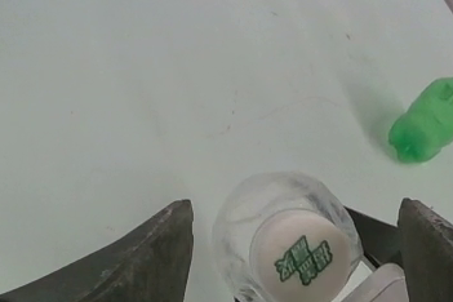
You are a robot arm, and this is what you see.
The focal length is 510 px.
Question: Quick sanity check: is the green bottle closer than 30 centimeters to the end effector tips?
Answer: No.

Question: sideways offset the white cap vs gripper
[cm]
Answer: 0.2 to the right

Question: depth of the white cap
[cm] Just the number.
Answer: 15.4

